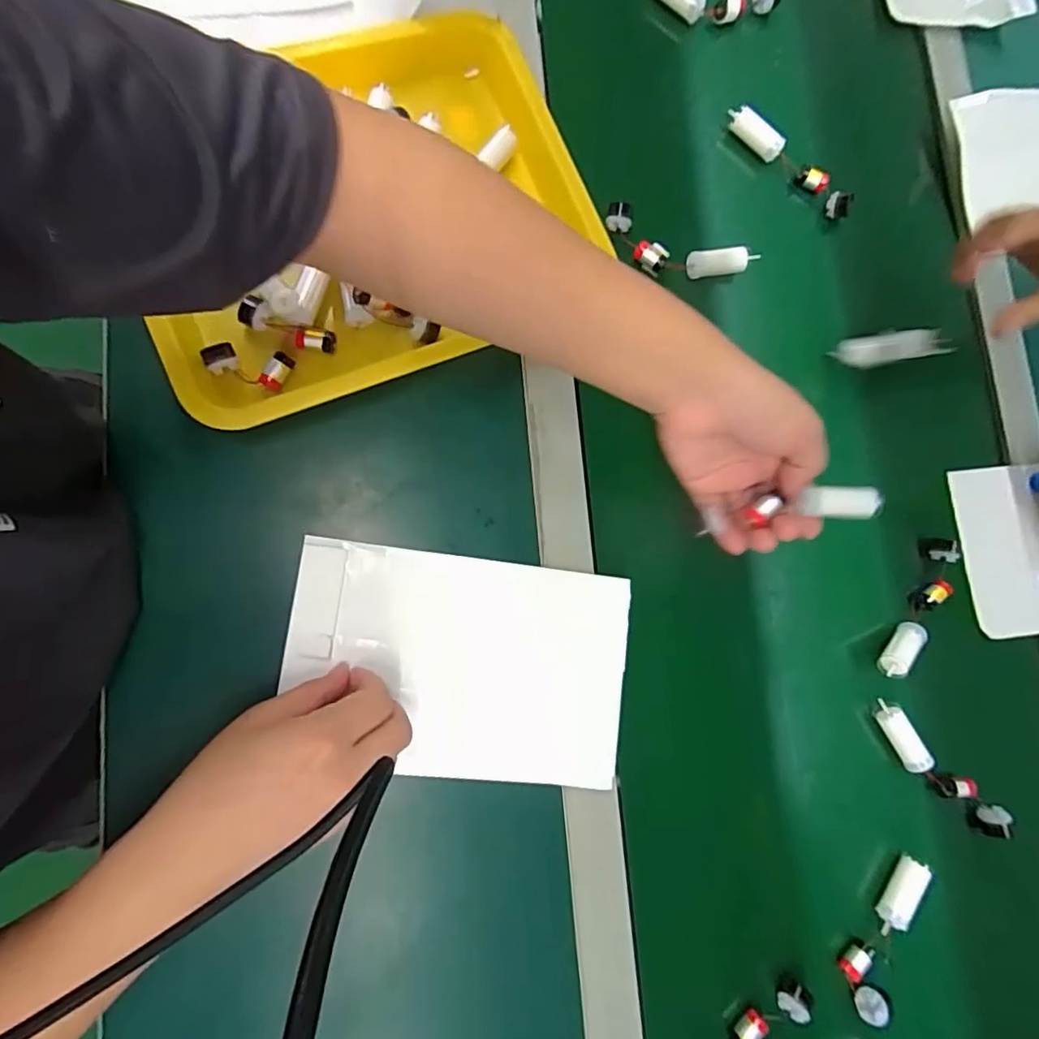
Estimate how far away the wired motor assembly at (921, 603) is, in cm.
46.8
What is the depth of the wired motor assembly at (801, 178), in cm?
51.2
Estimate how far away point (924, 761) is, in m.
0.44
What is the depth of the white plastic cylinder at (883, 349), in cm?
46.2
